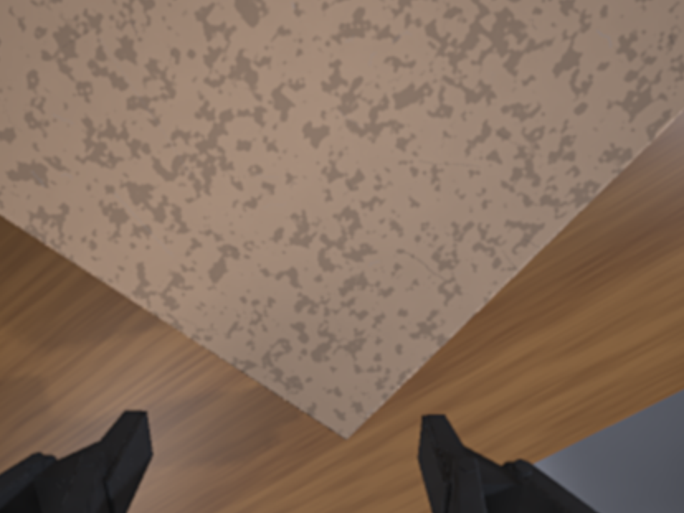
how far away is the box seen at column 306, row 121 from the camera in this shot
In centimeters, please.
7.5 cm
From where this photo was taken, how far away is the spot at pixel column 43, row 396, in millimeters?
185 mm
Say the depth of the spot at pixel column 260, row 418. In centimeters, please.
19.2 cm
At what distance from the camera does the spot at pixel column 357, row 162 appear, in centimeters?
7.8 cm
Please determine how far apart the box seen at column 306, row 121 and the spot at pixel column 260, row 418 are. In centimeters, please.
15.2 cm
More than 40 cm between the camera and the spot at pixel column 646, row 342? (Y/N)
N
